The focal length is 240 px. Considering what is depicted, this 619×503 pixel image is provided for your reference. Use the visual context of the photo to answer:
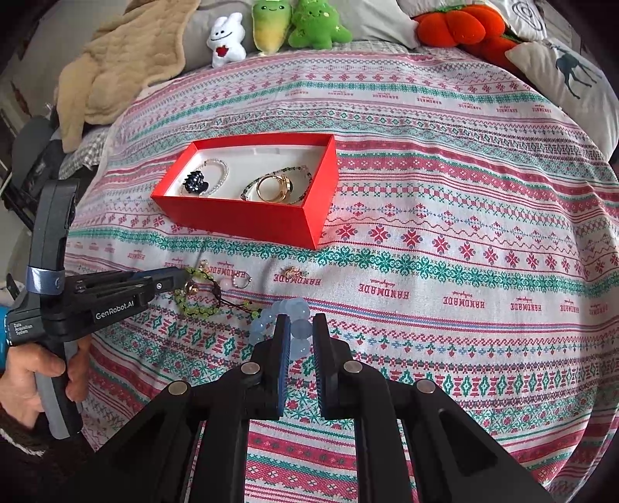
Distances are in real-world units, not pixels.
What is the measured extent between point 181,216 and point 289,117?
19.8 centimetres

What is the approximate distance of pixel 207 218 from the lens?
0.221 m

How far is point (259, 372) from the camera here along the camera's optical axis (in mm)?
74

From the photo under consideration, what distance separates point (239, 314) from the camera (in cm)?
20.0

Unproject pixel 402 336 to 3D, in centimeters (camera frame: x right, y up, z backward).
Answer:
(7.7, -5.7, -16.7)

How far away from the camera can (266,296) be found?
0.665 feet

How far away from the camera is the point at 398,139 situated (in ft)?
0.808

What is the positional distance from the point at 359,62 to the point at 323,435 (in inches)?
20.95

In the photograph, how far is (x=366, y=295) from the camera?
7.15 inches

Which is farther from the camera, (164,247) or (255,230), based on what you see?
(164,247)

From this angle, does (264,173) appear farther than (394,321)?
Yes

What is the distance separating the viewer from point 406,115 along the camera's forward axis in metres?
0.277

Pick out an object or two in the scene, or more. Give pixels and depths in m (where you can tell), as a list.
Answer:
- deer pillow [569, 77]
- orange plush [457, 23]
- open red box [247, 220]: 0.200 m
- tan blanket [119, 58]
- pale blue bead bracelet [288, 309]

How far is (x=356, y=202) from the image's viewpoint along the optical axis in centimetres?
22.8

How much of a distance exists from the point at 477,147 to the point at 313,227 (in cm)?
25.8

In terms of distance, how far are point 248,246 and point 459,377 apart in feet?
0.720

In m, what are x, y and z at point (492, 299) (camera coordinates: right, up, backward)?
(0.163, -0.033, -0.155)

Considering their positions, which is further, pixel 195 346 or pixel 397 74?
pixel 397 74
